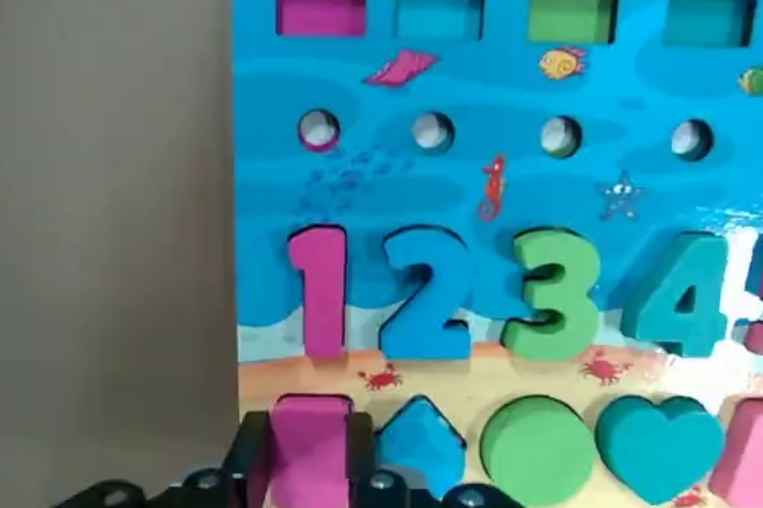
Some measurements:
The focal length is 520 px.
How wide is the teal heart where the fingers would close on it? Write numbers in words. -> four centimetres
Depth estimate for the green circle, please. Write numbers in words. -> sixteen centimetres
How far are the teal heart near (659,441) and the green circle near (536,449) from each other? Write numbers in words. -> four centimetres
